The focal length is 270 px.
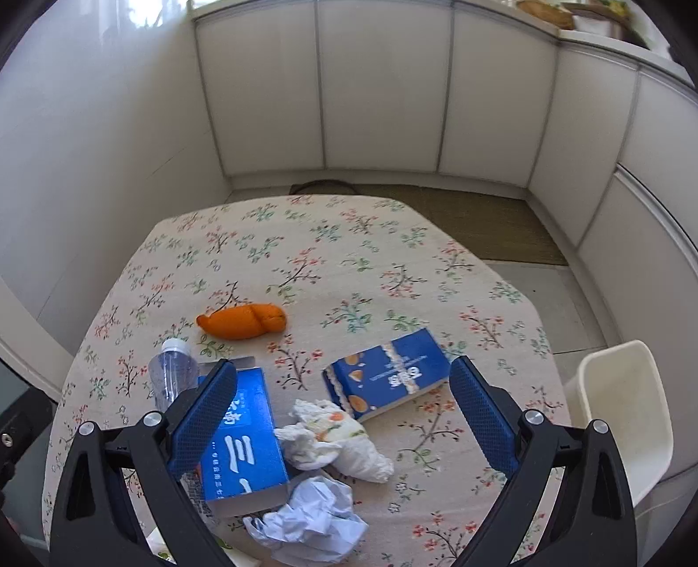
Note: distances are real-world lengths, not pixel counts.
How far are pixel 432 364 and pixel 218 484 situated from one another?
191 mm

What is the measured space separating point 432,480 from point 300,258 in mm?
278

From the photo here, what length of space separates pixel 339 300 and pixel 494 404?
8.95 inches

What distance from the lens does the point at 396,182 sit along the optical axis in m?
0.959

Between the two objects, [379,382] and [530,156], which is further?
[530,156]

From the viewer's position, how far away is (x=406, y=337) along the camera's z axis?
0.796 ft

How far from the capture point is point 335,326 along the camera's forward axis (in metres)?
0.272

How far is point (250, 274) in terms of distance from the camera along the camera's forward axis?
1.016ft

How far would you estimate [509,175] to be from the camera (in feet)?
2.810

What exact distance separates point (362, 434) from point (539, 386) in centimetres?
18.8

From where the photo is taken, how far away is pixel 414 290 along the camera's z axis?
30.2 centimetres

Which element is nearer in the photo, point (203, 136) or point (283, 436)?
point (283, 436)

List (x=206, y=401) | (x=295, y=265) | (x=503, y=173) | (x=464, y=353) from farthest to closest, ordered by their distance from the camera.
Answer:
1. (x=503, y=173)
2. (x=295, y=265)
3. (x=464, y=353)
4. (x=206, y=401)

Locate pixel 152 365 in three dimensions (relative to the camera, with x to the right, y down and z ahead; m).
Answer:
(-0.176, 0.073, 0.190)

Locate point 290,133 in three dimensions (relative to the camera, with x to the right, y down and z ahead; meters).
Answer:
(-0.193, -0.505, 0.802)

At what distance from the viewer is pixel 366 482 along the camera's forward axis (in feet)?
0.561

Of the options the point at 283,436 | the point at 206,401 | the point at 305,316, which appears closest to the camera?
the point at 206,401

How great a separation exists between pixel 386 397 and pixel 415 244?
217mm

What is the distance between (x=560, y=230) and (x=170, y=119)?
1286 millimetres

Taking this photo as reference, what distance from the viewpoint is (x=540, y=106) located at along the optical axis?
61.8 centimetres

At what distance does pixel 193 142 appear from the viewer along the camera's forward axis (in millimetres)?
677

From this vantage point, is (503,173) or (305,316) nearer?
(305,316)

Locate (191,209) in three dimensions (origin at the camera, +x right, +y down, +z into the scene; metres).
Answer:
(-0.497, -0.237, 0.734)
